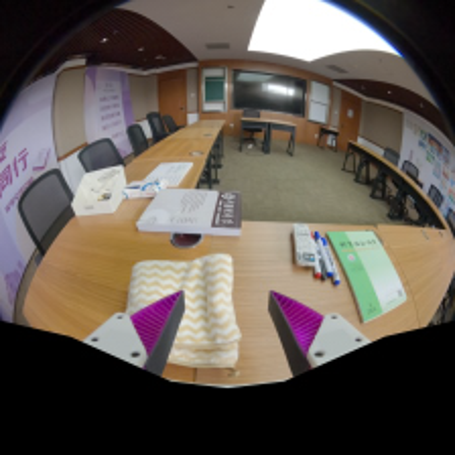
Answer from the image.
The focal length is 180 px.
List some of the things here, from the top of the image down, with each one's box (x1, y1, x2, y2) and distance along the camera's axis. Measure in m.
large black screen: [234, 69, 307, 116]; 4.011 m
black mesh chair: [242, 110, 266, 144]; 3.949 m
black mesh chair: [146, 112, 169, 144]; 2.117 m
black mesh chair: [162, 116, 183, 134]; 2.687 m
wooden desk: [240, 118, 297, 156]; 3.264 m
black mesh chair: [126, 124, 148, 156]; 1.515 m
black mesh chair: [79, 138, 124, 173]; 1.161 m
thick white book: [144, 162, 193, 187]; 0.751 m
white box: [71, 165, 126, 215]; 0.516 m
thick white book: [136, 189, 242, 236]; 0.491 m
yellow striped cloth: [126, 254, 242, 368]; 0.222 m

